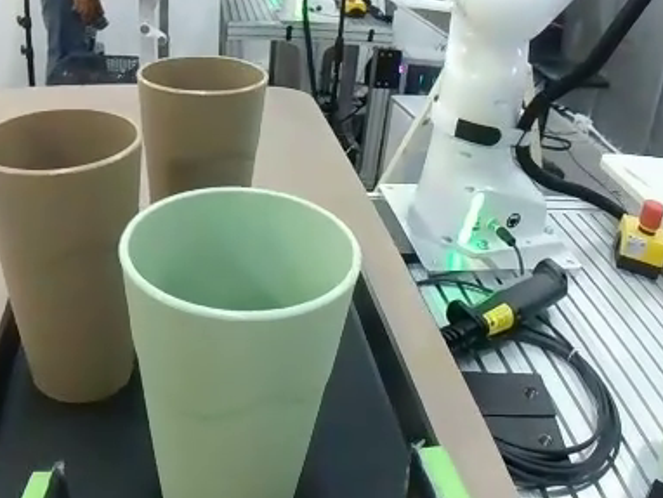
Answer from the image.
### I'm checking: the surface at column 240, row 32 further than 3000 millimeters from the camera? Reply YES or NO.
NO

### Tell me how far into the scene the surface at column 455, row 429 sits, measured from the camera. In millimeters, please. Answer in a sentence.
The distance between the lens and the surface at column 455, row 429 is 374 millimeters.

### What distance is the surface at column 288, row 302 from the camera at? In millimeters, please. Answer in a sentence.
From where the picture was taken, the surface at column 288, row 302 is about 274 millimeters away.

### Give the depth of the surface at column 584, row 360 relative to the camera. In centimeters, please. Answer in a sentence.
Seen from the camera, the surface at column 584, row 360 lies at a depth of 66.7 centimeters.

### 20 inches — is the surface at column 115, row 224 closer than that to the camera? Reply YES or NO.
YES

